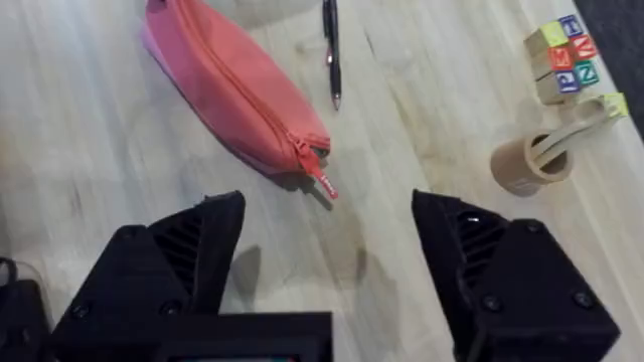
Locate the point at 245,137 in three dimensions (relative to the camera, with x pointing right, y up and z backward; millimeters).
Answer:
(-71, 33, -319)

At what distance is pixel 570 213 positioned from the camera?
440 millimetres

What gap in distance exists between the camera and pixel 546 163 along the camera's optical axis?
401 mm

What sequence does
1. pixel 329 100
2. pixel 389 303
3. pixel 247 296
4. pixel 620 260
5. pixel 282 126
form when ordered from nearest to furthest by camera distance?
1. pixel 282 126
2. pixel 247 296
3. pixel 389 303
4. pixel 329 100
5. pixel 620 260

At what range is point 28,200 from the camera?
1.087 ft

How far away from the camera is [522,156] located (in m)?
0.380

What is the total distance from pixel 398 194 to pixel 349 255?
86mm

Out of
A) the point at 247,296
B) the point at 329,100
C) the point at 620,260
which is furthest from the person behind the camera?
the point at 620,260

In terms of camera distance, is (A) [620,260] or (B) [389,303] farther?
(A) [620,260]

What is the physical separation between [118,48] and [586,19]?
6.627 feet

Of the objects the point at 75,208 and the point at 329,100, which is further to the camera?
the point at 329,100

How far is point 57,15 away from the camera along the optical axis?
372mm

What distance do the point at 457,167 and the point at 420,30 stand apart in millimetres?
176

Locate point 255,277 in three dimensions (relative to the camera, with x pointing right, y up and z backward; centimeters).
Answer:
(-6.9, -9.8, -35.5)

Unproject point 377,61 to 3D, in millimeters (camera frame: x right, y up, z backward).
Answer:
(60, 134, -432)

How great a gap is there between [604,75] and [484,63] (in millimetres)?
167

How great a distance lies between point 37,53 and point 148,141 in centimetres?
13.8

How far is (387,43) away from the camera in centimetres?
44.0

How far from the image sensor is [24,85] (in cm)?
35.2

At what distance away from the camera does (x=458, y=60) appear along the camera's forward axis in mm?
455

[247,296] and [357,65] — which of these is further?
[357,65]

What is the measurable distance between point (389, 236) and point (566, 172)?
7.64 inches

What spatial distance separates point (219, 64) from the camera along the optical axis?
314 millimetres
